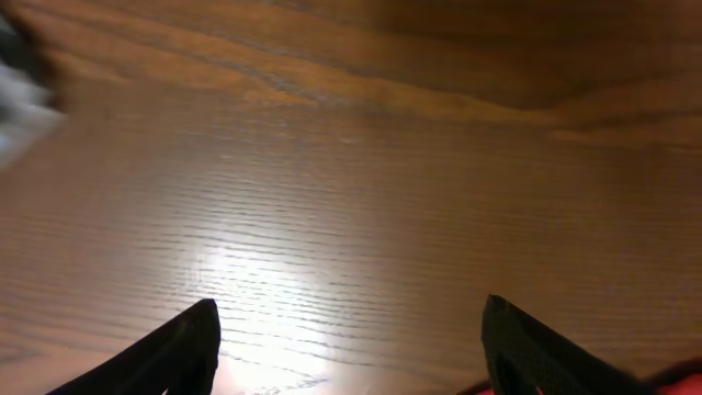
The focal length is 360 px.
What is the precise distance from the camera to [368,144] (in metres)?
0.215

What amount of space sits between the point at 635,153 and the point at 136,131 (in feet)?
1.002

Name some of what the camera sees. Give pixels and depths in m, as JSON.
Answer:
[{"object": "bare table", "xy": [362, 165], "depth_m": 0.217}]

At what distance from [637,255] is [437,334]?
14.2 cm

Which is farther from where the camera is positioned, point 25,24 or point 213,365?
point 25,24

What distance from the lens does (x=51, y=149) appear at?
210 millimetres

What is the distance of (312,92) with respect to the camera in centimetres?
20.8

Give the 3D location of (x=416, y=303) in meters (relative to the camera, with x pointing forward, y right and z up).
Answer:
(0.235, 0.045, -0.071)

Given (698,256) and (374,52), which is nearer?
(374,52)

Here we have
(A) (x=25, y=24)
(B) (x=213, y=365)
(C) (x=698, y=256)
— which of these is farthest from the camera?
(C) (x=698, y=256)

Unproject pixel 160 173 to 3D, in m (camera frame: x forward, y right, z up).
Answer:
(0.215, -0.113, 0.013)

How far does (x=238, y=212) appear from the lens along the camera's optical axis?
0.220m

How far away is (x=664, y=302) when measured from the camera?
0.787ft

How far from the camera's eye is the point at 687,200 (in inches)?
8.93

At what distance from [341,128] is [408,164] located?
4.6 centimetres

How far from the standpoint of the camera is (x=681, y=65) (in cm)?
21.1

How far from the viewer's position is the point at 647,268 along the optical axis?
23.5 centimetres

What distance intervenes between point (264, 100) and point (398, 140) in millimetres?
83
